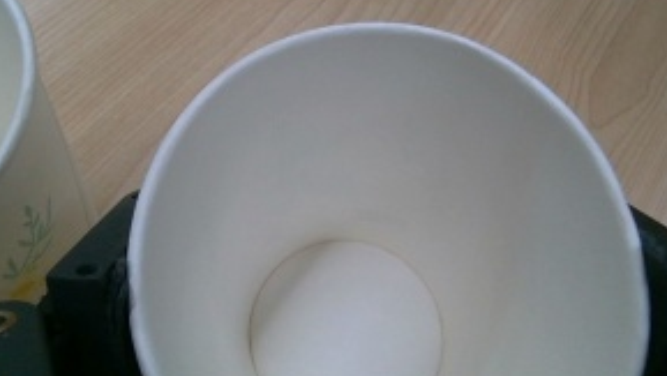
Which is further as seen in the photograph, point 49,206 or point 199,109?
point 49,206

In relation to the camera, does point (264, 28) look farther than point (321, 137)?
Yes

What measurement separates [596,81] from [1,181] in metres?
0.21

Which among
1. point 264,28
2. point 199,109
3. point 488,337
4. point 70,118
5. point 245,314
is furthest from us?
point 264,28

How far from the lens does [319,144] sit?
0.328ft

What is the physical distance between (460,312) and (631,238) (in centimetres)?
4.6

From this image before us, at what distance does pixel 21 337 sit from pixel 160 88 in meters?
0.13

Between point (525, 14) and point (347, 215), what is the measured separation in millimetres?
145

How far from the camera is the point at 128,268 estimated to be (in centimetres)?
6.8

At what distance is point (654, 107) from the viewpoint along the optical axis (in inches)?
8.15

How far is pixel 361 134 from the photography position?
99 millimetres

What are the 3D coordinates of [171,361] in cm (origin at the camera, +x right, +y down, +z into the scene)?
(-2.2, 2.4, 6.7)

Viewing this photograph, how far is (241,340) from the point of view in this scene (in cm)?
11.3

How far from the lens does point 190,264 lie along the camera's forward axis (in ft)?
0.27

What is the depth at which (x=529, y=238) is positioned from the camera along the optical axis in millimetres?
90

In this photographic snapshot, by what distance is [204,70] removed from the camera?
0.18 metres

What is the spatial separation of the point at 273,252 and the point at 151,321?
58mm

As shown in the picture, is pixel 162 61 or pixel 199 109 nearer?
pixel 199 109

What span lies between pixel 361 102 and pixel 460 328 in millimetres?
55

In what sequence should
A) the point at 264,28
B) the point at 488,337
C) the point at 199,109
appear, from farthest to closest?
1. the point at 264,28
2. the point at 488,337
3. the point at 199,109

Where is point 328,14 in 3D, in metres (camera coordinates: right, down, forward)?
(-0.002, -0.069, 0.203)

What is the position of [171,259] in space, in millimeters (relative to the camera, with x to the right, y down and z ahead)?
(-25, 11, 77)

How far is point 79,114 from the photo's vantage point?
0.552 feet
